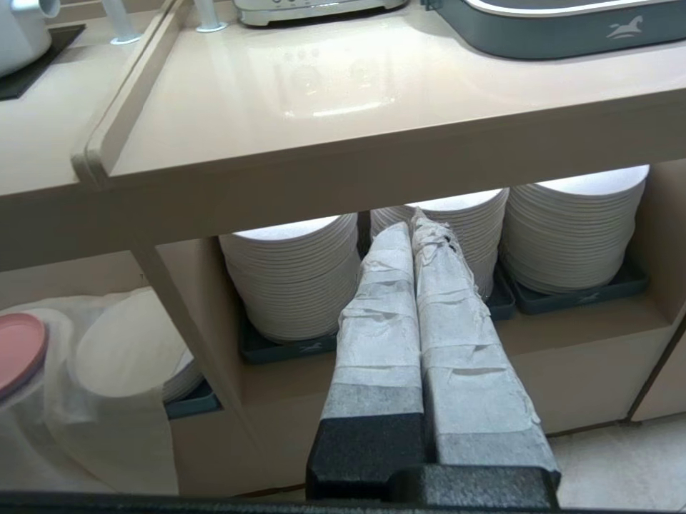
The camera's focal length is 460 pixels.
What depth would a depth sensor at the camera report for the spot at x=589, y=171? around 0.553 meters
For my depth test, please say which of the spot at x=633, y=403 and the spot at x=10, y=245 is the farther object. the spot at x=633, y=403
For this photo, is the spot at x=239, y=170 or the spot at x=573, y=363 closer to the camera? the spot at x=239, y=170
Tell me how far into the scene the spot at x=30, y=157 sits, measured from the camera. around 0.539 meters
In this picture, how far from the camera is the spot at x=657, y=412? around 1.014 meters
